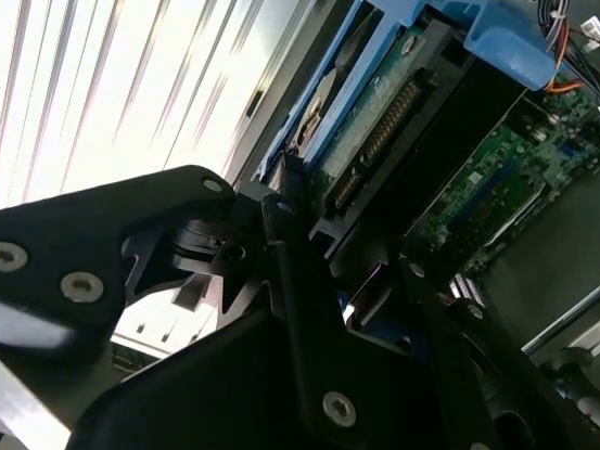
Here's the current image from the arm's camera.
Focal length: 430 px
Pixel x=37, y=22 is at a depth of 42.9 cm.
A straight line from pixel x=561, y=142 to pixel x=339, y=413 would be 50.9 cm long.
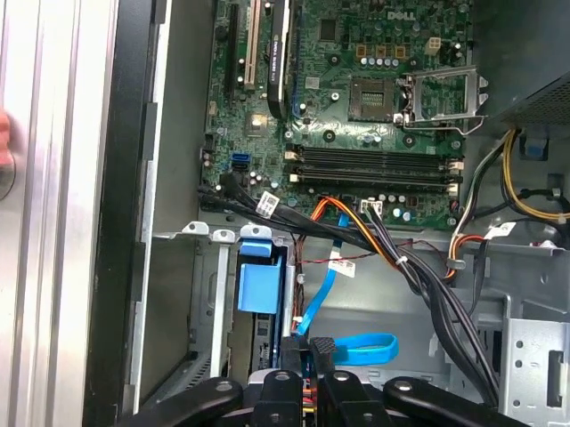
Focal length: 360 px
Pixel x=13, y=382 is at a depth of 36.8 cm.
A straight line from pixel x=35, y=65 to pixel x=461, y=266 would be 47.5 cm long.
